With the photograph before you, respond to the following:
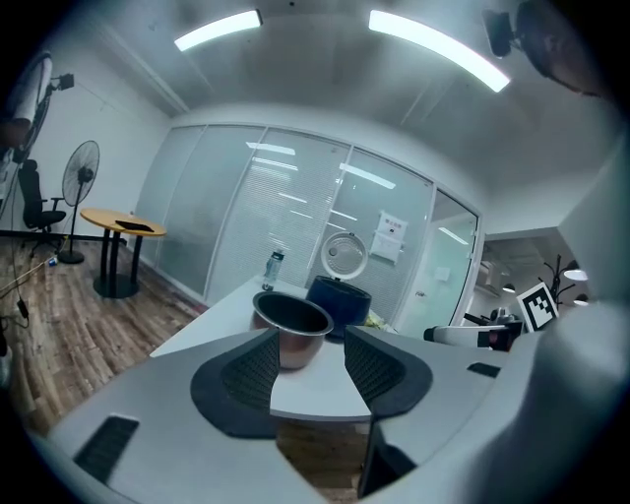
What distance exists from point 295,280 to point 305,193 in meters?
0.918

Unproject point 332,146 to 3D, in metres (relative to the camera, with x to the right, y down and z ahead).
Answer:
(0.219, -1.261, 1.513)

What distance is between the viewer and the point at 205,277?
5.156 feet

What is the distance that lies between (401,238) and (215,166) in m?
2.416

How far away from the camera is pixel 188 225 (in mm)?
1577

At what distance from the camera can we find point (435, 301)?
5.066ft

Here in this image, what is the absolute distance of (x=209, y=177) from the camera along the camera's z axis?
5.140 ft

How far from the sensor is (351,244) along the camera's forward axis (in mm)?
818

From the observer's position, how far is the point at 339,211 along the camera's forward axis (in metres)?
1.504

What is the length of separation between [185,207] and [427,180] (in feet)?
10.200

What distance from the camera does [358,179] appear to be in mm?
1496

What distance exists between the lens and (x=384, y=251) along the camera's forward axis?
4.845ft

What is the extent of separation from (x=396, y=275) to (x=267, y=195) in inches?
64.97

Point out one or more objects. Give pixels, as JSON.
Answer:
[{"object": "pot", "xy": [292, 326]}]

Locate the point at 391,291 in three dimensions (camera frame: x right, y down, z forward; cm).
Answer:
(84.9, 41.3, 149.7)
